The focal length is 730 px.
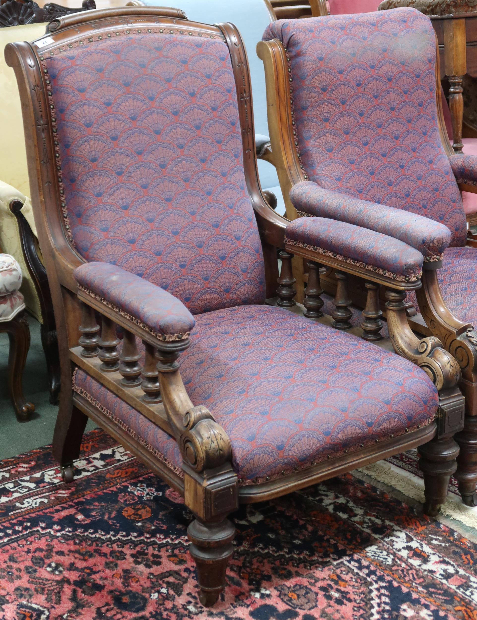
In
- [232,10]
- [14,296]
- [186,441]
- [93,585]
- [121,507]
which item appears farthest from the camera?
[232,10]

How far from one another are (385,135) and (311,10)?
6.59ft

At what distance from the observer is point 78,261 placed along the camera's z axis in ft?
5.77

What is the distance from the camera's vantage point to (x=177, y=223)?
1.91 meters

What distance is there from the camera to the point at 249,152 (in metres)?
2.09

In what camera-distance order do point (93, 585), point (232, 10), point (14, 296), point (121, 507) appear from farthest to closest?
1. point (232, 10)
2. point (14, 296)
3. point (121, 507)
4. point (93, 585)

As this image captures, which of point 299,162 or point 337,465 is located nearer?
point 337,465

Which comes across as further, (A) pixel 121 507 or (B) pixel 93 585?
(A) pixel 121 507

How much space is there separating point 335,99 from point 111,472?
1295mm

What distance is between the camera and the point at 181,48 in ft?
6.28

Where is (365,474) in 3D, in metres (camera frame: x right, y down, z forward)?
(0.36, 0.46, 2.04)

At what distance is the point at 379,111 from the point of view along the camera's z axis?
2.26 metres

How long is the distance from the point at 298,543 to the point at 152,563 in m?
0.35

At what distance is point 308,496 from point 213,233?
0.75 meters

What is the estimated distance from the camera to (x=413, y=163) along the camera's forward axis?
2295mm

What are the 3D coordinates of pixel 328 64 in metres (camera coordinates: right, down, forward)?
(0.27, -0.73, 2.17)

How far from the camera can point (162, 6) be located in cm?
229

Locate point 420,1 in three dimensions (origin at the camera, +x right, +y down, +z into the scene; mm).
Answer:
(841, -1427, 3354)

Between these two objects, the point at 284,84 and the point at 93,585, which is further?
the point at 284,84

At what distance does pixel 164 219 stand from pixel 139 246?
0.34 ft

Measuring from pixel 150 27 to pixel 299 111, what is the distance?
0.53 metres

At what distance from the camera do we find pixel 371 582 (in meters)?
1.61

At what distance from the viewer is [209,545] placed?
4.52ft
